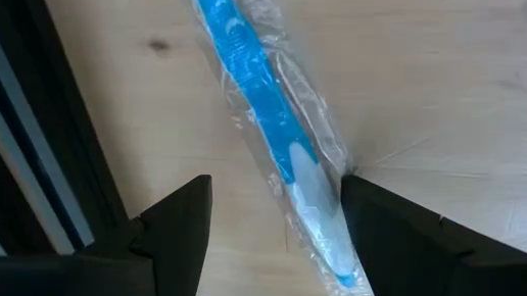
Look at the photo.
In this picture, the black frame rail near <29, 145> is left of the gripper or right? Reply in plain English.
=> Measured against the claw, the black frame rail near <29, 145> lies left.
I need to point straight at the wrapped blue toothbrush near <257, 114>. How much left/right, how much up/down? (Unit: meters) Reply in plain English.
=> The alignment correction needed for the wrapped blue toothbrush near <257, 114> in the gripper's own frame is 0.006 metres to the left and 0.024 metres up.
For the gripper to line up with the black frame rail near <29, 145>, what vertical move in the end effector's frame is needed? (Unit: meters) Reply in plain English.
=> In gripper coordinates, the vertical delta from the gripper's pointing axis to the black frame rail near <29, 145> is 0.009 metres up.
